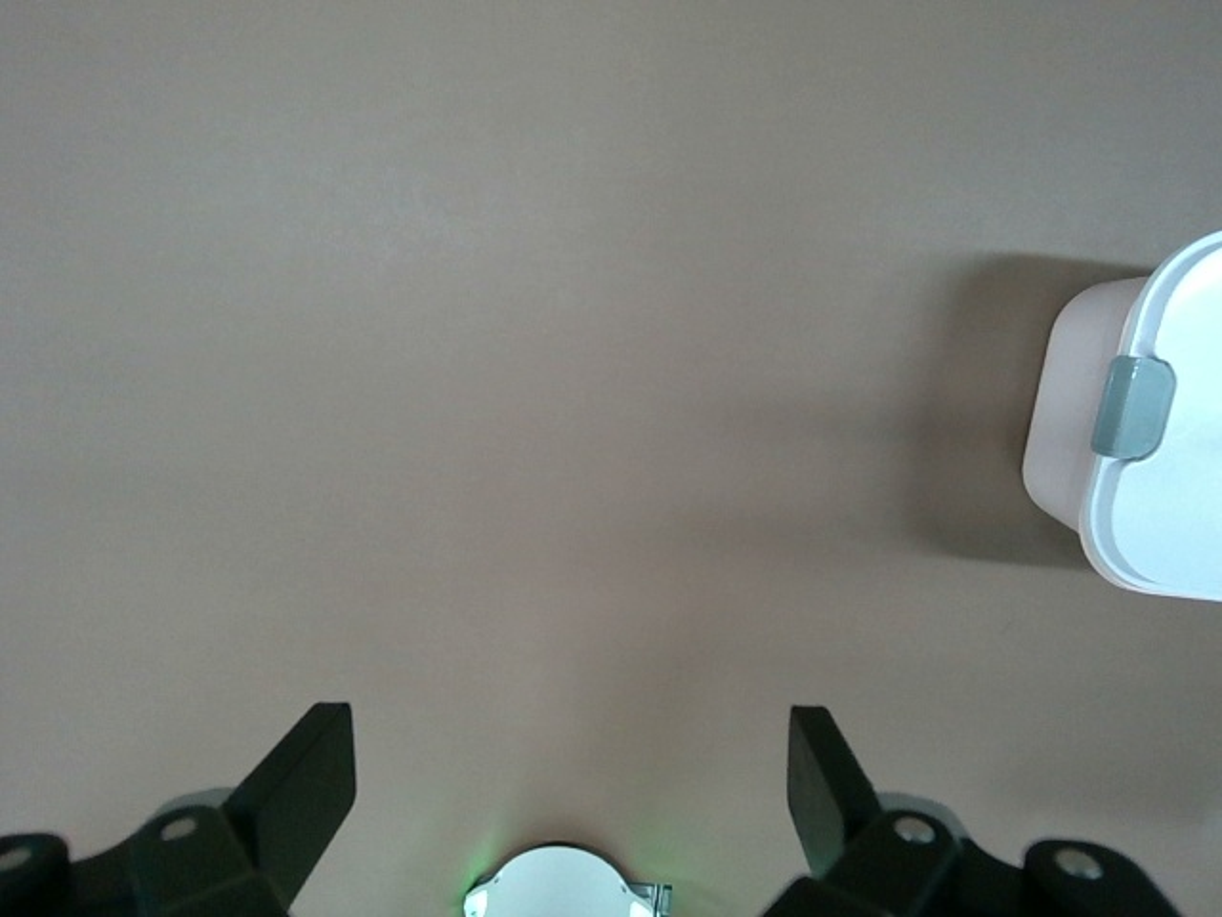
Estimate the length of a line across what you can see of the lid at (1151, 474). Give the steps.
True size ~ 20.7 cm
Opposite edges: (1151, 277), (1151, 591)
Size in pixels = 591 - 277 = 314 px
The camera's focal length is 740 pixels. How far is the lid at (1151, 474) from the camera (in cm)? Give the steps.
Depth = focal length * true size / size in pixels = 740 * 20.7 / 314 = 48.8 cm
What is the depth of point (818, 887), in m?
0.087
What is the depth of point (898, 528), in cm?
64.8
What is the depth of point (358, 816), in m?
0.717
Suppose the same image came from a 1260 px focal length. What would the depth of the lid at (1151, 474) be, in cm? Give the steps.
Depth = focal length * true size / size in pixels = 1260 * 20.7 / 314 = 83.1 cm
